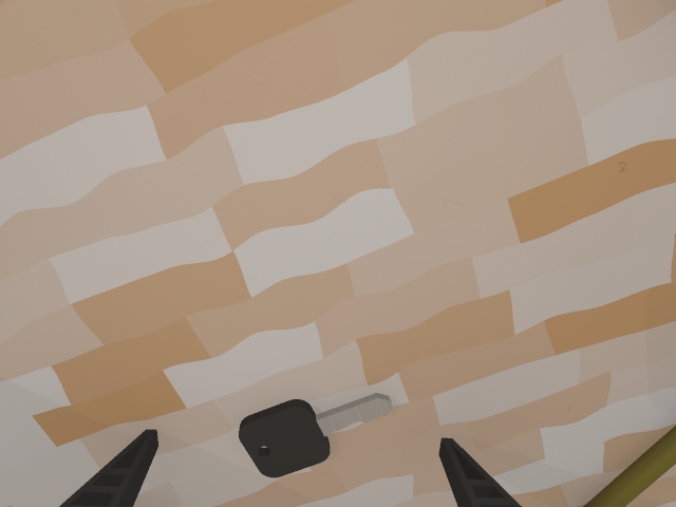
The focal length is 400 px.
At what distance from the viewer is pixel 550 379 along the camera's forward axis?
0.424ft

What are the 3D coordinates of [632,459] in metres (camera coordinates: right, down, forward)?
(0.097, 0.069, 0.146)

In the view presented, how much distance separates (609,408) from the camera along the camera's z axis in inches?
5.36

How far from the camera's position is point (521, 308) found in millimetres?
119

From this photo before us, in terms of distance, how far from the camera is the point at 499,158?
0.102m

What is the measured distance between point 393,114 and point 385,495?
0.123 metres

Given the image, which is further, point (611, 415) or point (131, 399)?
point (611, 415)

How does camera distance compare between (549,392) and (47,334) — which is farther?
(549,392)

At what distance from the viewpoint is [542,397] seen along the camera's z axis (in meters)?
0.131

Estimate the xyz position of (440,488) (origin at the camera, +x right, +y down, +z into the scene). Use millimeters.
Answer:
(34, 79, 141)

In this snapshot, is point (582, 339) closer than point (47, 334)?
No

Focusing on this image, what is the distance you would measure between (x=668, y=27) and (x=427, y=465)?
13.3cm

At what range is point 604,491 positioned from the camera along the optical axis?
147mm

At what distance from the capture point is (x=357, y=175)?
0.326 ft

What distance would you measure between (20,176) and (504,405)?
14.8 cm

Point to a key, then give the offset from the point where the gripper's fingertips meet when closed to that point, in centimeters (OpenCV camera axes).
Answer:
[301, 432], offset (0.1, -0.4, -0.2)

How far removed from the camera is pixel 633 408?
5.40 inches
